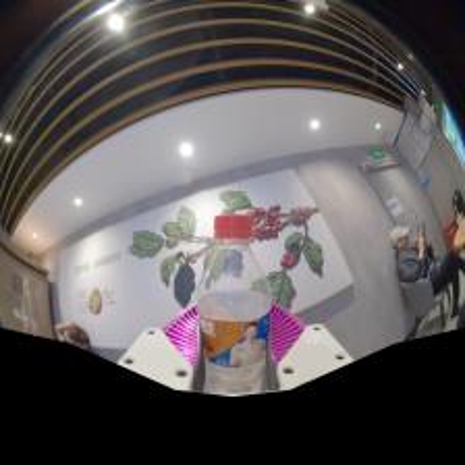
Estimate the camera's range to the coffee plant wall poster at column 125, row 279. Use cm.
131.4 cm
